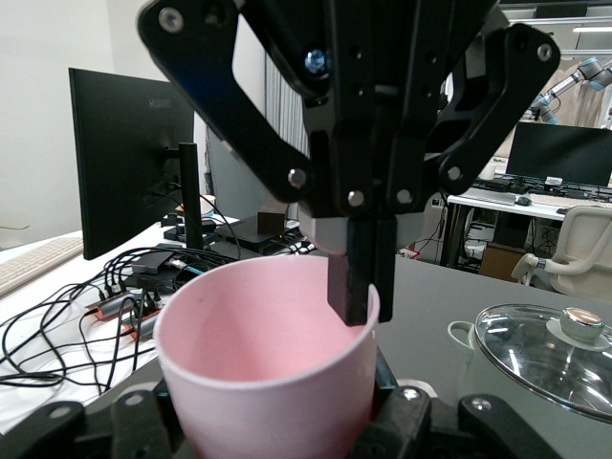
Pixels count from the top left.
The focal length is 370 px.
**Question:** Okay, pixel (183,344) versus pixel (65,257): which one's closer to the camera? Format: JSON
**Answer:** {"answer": "pixel (183,344)"}

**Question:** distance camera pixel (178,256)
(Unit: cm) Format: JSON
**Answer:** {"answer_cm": 88.1}

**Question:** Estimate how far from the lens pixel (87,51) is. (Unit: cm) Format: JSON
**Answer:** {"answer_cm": 214.8}

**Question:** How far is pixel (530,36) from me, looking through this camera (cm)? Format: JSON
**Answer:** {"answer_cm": 12.0}

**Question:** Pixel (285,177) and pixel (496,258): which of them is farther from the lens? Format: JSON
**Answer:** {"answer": "pixel (496,258)"}

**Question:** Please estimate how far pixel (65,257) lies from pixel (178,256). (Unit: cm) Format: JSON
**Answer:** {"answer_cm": 35.4}

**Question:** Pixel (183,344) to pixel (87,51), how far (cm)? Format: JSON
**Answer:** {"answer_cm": 262.7}

